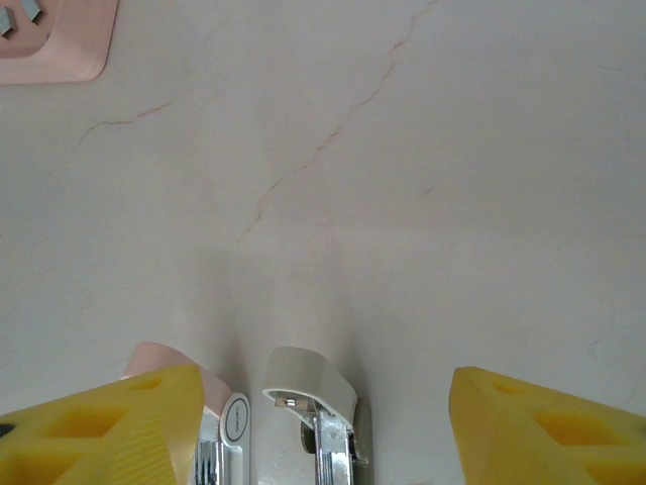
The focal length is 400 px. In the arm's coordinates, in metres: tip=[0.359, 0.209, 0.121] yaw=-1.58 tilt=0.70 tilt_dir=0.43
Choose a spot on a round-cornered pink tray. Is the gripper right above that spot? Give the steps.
Round-cornered pink tray: at (62, 47)
Where the gripper would land: (397, 344)
Error right in the image ≈ -0.206 m
Error up in the image ≈ 0.180 m
Image right, in the arm's axes = (cos(yaw), sin(yaw)) = (cos(-1.58), sin(-1.58)) = (-0.009, -1.000)
Image up, in the arm's axes = (-sin(yaw), cos(yaw)) = (1.000, -0.009)
Move = error right * image right + error up * image up = -0.206 * (-0.009, -1.000) + 0.180 * (1.000, -0.009) = (0.182, 0.204) m
Goal = tip + move = (0.359, 0.209) + (0.182, 0.204) = (0.541, 0.413) m
Length of the move = sqrt(0.182^2 + 0.204^2) = 0.273 m
Lined up (within 0.02 m)? 0.273 >= 0.02, so no
